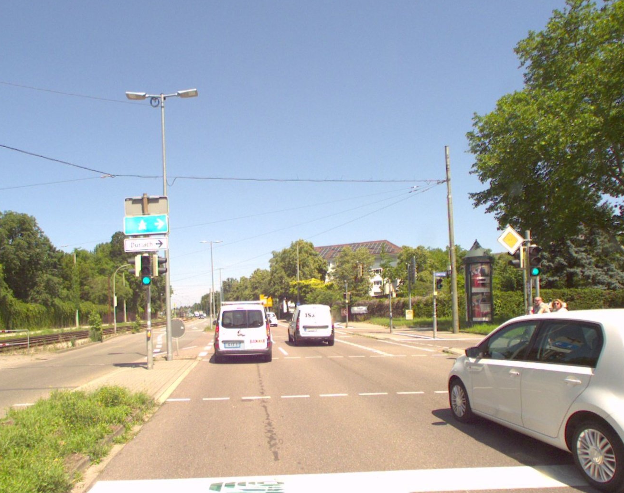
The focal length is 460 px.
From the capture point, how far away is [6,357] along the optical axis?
1637 centimetres

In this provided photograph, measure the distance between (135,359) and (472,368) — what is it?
1217cm

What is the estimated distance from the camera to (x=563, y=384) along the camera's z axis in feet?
14.6

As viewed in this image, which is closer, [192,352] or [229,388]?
[229,388]

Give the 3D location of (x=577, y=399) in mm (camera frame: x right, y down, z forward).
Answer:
(2245, 1323, 4268)

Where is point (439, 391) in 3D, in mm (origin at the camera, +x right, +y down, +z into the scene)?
(2208, 2576, 8447)

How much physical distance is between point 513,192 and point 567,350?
27.8 m

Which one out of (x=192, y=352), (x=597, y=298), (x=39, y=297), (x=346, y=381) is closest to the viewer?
(x=346, y=381)

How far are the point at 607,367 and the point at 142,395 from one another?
6055mm

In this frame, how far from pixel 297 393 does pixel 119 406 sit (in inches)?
133

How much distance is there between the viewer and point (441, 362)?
514 inches

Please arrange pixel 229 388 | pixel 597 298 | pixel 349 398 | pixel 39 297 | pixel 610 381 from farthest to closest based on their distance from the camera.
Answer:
pixel 39 297
pixel 597 298
pixel 229 388
pixel 349 398
pixel 610 381

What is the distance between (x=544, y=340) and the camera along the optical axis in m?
4.89

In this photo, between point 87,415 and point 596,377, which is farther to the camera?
point 87,415

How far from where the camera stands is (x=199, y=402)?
736 cm

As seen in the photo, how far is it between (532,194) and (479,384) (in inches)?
1179

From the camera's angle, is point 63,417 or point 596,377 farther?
point 63,417

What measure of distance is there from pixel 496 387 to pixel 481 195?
31133 mm

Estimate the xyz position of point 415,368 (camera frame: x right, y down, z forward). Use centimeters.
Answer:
(252, 305, 1186)

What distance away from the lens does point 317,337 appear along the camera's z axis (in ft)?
62.3

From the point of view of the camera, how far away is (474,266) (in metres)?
29.5

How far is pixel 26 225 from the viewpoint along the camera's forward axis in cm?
4915

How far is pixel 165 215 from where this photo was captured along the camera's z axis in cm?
1248
